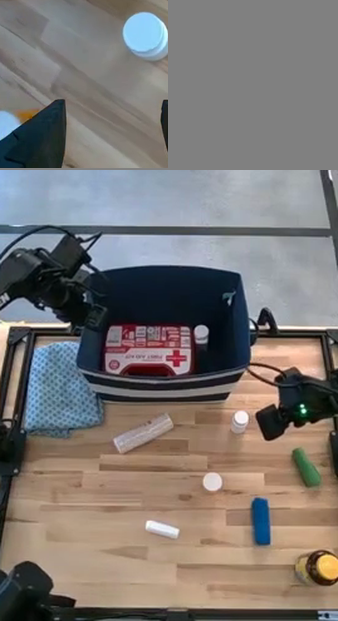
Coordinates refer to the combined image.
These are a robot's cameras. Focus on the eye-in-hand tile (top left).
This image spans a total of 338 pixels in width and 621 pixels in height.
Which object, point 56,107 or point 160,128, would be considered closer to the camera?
point 56,107

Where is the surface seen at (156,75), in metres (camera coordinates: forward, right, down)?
(0.287, 0.082, -0.010)

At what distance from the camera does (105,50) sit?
0.31 meters

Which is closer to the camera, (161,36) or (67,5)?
(161,36)

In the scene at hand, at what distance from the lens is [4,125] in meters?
0.28

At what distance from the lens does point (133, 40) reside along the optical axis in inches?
8.86

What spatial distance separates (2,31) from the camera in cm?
37.0

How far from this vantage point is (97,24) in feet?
1.03

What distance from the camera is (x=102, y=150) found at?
12.23 inches

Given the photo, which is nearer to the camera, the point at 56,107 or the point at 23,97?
the point at 56,107

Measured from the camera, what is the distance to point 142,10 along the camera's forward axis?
293mm

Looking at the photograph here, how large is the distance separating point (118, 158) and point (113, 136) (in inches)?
1.01

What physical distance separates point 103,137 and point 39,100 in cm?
9.9

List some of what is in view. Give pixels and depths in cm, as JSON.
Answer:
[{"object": "white bottle", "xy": [145, 35], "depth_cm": 22.1}]

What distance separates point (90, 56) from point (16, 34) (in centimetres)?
11.6

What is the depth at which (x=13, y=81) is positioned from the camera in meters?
0.36

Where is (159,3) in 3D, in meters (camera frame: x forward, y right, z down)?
(0.285, 0.086, -0.092)

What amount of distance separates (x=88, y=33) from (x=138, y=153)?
0.15 meters
